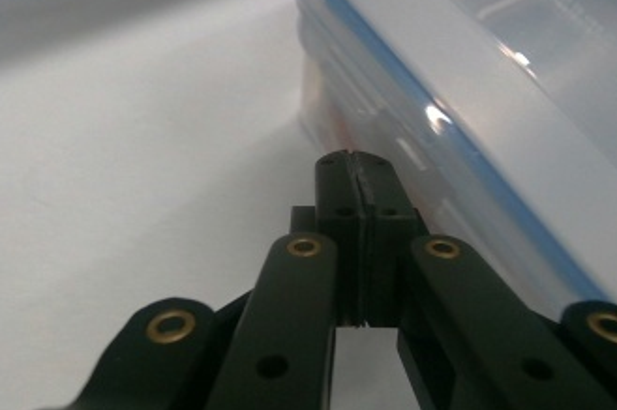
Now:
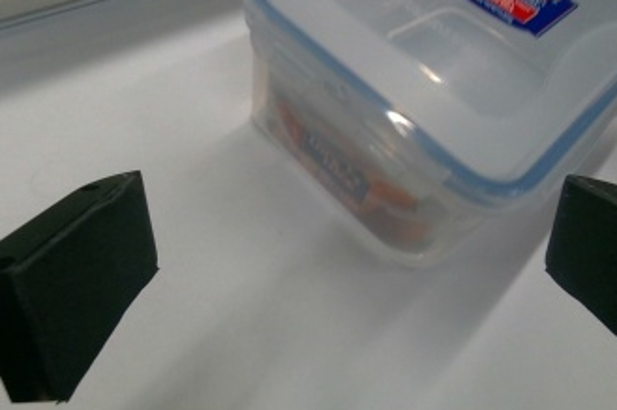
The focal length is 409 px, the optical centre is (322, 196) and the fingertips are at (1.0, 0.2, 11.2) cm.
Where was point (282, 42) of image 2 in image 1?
[343, 46]
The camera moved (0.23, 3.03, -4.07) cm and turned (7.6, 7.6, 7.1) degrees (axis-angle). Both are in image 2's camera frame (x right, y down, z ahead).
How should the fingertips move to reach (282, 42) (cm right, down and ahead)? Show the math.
Match in image 1: (343, 46)
Lens distortion: small
With the camera's turn undone = (343, 46) rotated by (-7.6, -7.6, -7.1) degrees = (274, 106)
Shift in y = 106 - 42 = 64 px
Pixels from centre = 106 - 196 = -90 px
Depth = (focal length * move down - pixels from centre * move ahead) / shift = (409 * 3.03 - (-90) * (-4.07)) / 64 = (1239.27 - 366.3) / 64 = 872.97 / 64 = 13.6 cm
Right of the camera = (x - centre x) * depth / focal length = (282 - 322) * 13.6 / 409 = -1.3 cm
Down from the camera = (y - centre y) * depth / focal length = (42 - 196) * 13.6 / 409 = -5.1 cm
Offset = (right, down, depth) - fingertips = (-1.3, -5.1, 13.6) - (1.0, 0.2, 11.2) = (-2.3, -5.3, 2.4) cm
Would closing now pinch that exact spot? no
